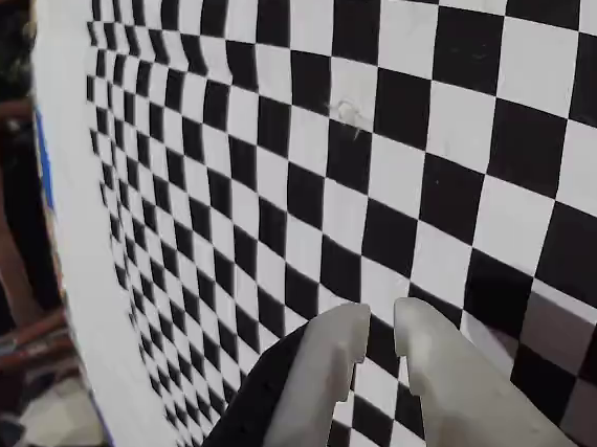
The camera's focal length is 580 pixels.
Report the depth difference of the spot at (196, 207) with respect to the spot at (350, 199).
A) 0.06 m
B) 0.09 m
B) 0.09 m
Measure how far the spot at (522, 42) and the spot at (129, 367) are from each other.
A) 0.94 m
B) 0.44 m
B) 0.44 m
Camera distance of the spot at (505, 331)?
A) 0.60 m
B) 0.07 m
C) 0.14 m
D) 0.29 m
C) 0.14 m
